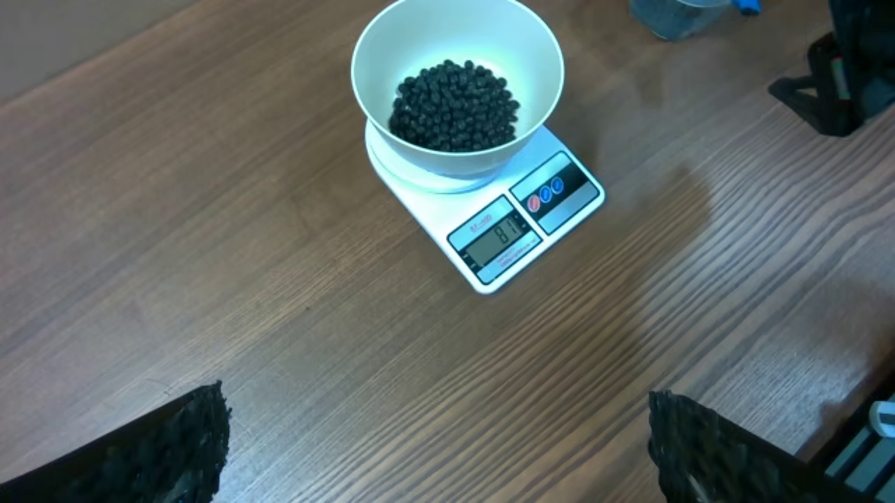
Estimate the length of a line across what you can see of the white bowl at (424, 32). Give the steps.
Actual span ≈ 16.0 cm
Edges: (354, 88), (561, 88)
Span in pixels = 561 - 354 = 207 px
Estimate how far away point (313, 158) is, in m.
0.443
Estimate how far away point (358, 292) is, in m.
0.399
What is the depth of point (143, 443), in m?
0.070
